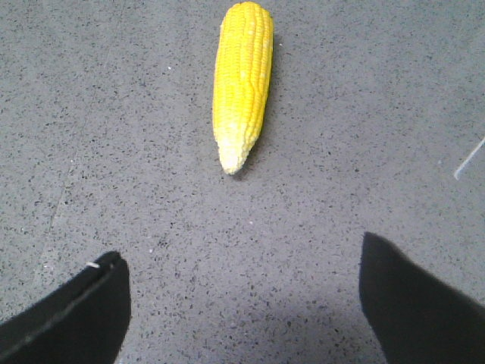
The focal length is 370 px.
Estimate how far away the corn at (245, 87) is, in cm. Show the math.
Actual size ≈ 4.6 cm
Opposite edges: (214, 85), (267, 90)
Size in the image = √((267 - 214)² + (90 - 85)²) = 53 px
Depth = focal length × actual size / size in the image = 370 × 4.6 / 53 = 32.1 cm
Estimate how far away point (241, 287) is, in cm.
26.0
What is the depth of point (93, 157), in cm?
31.3
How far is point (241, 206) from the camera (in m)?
0.294
